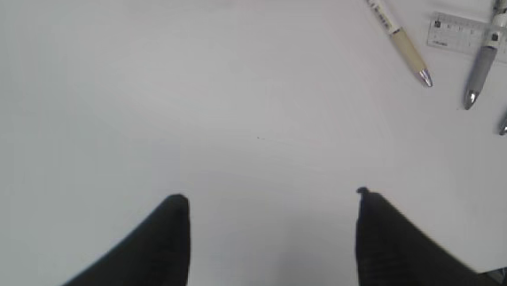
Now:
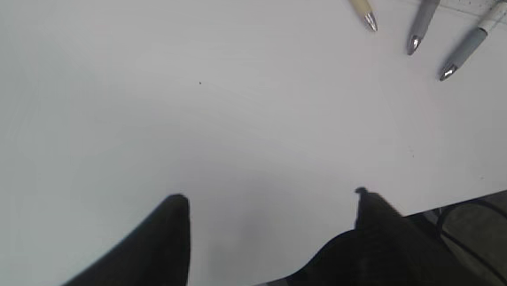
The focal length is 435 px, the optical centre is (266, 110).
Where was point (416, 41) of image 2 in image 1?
[473, 95]
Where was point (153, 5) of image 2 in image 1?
[216, 66]
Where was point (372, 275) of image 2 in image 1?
on the gripper
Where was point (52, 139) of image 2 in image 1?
[122, 191]
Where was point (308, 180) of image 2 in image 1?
hidden
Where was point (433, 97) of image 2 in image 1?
[493, 152]
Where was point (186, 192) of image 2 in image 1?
[244, 245]
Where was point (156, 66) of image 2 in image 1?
[217, 122]
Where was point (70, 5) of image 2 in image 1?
[142, 68]
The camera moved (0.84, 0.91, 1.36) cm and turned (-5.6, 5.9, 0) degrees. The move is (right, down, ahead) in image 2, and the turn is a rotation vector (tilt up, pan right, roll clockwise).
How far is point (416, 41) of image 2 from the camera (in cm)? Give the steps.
In image 1: (473, 95)
Lens distortion: small
Corrected for the turn = (473, 95) rotated by (5.6, -5.9, 0) degrees = (422, 54)
Shift in y = 54 - 41 = 13 px
Pixels from centre = 54 - 110 = -56 px
Depth = (focal length · move down - pixels from centre · move ahead) / shift = (435 · 0.91 - (-56) · 1.36) / 13 = (395.85 - (-76.16)) / 13 = 472.01 / 13 = 36.3 cm
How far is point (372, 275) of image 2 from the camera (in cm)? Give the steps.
In image 1: it moves with the camera, so can't triangulate
Estimated depth ≈ 10.4 cm
